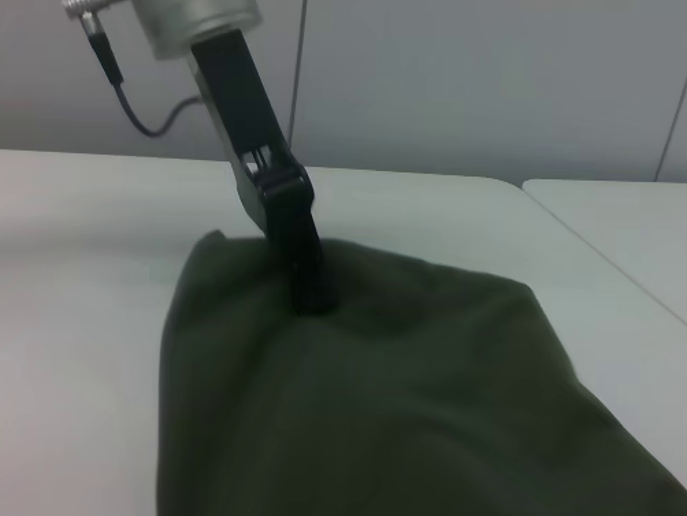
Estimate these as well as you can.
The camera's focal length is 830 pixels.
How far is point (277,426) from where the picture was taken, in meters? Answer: Approximately 0.372 m
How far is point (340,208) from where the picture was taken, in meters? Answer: Approximately 0.672 m
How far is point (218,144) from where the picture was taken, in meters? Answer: Approximately 0.771 m
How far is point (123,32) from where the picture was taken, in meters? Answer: Approximately 0.712 m
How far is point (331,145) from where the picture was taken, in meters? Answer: Approximately 0.804 m
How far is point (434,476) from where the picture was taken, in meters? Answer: Approximately 0.348 m
